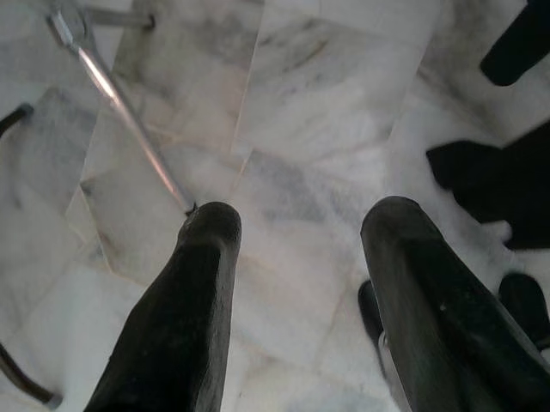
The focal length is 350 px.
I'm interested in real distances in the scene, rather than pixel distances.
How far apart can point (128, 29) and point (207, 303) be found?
82.8cm

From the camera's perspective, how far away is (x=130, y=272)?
2.170ft

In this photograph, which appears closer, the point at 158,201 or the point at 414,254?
the point at 414,254

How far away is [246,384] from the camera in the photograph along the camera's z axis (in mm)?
616

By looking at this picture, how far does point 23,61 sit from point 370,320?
3.015 ft

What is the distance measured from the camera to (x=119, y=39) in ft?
2.370

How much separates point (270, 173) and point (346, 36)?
31.8 centimetres

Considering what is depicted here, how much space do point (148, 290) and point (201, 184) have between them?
61.0cm

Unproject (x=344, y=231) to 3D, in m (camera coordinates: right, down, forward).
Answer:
(0.126, 0.041, 0.635)

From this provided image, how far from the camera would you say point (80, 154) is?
0.695 m

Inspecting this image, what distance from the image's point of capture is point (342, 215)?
25.13 inches

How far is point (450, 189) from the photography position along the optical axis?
0.624 metres

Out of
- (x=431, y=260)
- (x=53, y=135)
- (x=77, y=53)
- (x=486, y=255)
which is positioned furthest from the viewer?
(x=53, y=135)

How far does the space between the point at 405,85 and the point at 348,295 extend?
41.5 cm

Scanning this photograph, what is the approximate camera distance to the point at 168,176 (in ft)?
2.078

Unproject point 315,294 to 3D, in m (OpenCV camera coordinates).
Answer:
(0.072, 0.156, 0.624)

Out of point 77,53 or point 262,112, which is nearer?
point 77,53

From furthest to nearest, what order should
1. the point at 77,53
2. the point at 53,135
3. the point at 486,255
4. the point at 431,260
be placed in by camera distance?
the point at 53,135, the point at 486,255, the point at 77,53, the point at 431,260

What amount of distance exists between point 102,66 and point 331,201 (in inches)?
16.65

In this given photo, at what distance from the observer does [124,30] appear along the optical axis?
0.720m

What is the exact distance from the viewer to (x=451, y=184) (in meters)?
0.619

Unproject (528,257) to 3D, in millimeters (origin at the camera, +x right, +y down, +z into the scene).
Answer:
(450, 87, 607)
